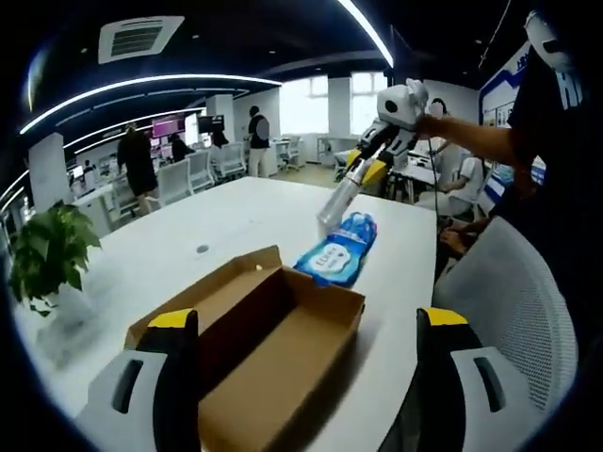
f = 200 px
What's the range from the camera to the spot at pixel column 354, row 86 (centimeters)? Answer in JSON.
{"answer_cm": 422}

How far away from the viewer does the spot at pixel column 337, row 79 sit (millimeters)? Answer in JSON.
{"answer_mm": 4299}

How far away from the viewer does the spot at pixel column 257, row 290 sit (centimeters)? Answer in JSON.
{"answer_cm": 29}

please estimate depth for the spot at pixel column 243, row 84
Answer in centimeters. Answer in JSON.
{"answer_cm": 492}

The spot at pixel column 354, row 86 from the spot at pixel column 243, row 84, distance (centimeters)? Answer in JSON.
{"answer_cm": 343}

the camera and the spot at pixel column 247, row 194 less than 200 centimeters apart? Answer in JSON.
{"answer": true}

